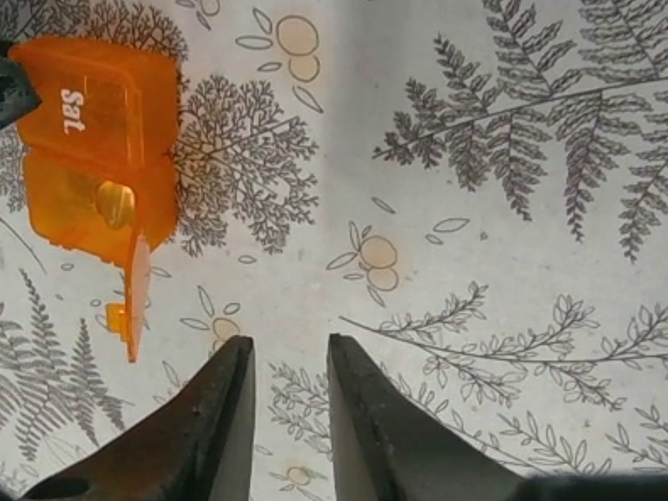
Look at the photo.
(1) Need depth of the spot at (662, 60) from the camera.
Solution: Roughly 0.154 m.
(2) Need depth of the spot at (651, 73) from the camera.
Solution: Roughly 0.156 m.
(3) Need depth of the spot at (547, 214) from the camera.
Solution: Roughly 0.178 m.
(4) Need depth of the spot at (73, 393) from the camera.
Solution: Roughly 0.273 m.
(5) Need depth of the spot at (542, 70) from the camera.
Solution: Roughly 0.163 m.
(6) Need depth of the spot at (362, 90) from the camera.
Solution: Roughly 0.180 m.
